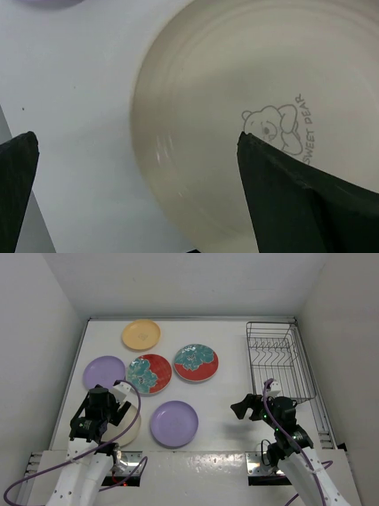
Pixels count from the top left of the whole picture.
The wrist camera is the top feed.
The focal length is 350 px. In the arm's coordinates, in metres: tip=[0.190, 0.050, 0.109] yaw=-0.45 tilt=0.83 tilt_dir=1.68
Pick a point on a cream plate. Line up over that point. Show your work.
Cream plate: pixel (291, 125)
Spot straight below the gripper: (220, 97)
Gap right in the image ≈ 0.047 m
Gap up in the image ≈ -0.014 m
Image right, in the arm's axes = (cos(yaw), sin(yaw)) = (cos(-0.45), sin(-0.45)) = (0.900, -0.435)
Image up, in the arm's axes = (-sin(yaw), cos(yaw)) = (0.435, 0.900)
Move = gap right × image right + gap up × image up = 0.047 × (0.900, -0.435) + (-0.014) × (0.435, 0.900) = (0.036, -0.033) m
Target = tip + move = (0.190, 0.050) + (0.036, -0.033) = (0.226, 0.017) m
Distance to move = √(0.036² + (-0.033)²) = 0.049 m
Already lined up (within 0.02 m)? 0.049 ≥ 0.02, so no
